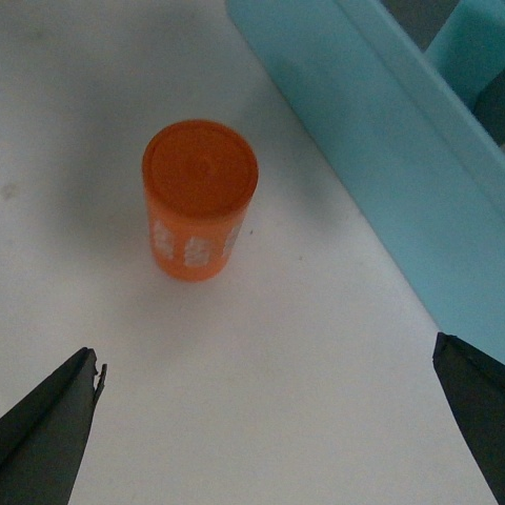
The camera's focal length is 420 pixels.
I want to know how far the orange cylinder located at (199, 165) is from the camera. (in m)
Around 0.167 m.

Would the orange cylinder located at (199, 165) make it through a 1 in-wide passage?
No

